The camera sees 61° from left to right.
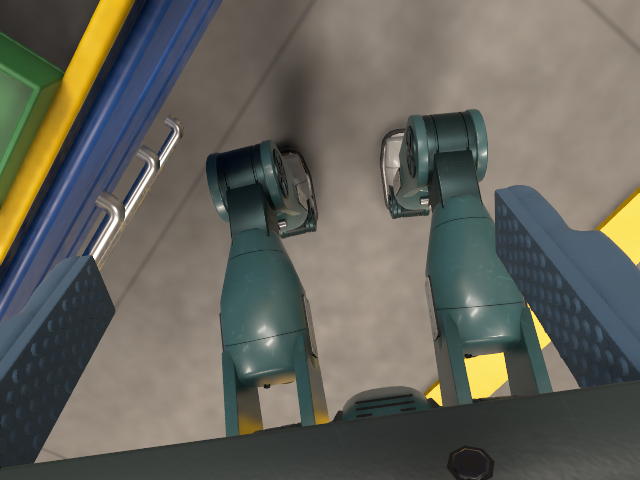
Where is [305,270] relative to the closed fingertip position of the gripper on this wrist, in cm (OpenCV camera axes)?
(-2.9, 7.3, 120.6)

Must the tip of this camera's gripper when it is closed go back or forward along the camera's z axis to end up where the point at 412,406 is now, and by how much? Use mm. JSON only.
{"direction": "forward", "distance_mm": 426}

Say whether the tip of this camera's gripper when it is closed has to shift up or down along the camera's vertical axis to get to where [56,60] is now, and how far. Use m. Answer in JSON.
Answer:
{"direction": "up", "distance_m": 0.136}

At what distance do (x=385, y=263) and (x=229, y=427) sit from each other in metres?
0.805

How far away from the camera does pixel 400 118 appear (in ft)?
3.883

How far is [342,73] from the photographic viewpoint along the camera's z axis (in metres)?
1.137

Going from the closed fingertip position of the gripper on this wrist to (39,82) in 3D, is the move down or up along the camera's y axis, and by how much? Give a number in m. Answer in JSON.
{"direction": "up", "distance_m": 0.109}

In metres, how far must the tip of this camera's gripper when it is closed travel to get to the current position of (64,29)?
0.333

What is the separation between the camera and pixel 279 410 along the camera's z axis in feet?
5.179

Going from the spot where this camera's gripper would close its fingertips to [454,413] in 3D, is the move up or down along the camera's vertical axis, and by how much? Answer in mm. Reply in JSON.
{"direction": "down", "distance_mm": 16}

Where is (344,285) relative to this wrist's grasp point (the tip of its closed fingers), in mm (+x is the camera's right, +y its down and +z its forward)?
(69, 112, 1229)

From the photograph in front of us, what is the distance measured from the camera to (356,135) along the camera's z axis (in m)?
1.199

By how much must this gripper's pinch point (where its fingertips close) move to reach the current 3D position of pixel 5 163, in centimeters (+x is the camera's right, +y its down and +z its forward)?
(-21.5, -5.8, 23.1)

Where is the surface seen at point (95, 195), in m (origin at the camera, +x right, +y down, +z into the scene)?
(-0.319, -0.063, 0.769)

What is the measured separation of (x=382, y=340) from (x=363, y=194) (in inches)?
17.05

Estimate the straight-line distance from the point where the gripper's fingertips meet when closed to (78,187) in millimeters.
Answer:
493

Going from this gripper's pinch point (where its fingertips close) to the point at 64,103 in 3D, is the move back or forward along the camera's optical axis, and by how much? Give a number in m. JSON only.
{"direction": "forward", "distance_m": 0.245}

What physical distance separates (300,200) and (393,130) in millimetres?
380

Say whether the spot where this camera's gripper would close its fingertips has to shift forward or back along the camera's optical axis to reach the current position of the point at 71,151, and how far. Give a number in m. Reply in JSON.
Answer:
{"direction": "forward", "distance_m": 0.363}

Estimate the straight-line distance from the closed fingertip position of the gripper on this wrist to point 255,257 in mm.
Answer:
538
